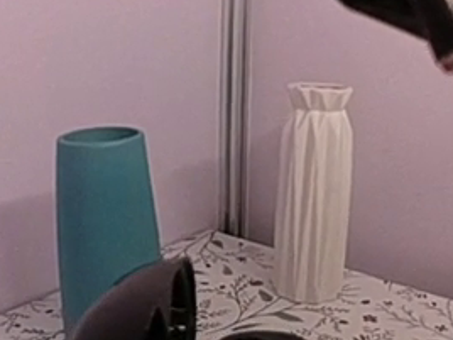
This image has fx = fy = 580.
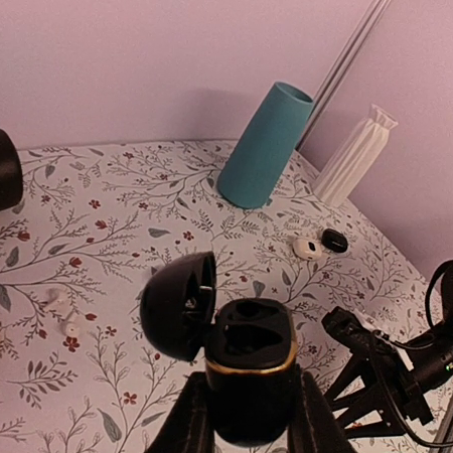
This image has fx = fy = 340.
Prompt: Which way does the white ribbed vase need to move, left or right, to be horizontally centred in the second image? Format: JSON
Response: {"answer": "left"}

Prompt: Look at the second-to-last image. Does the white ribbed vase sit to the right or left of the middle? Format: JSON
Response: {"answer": "right"}

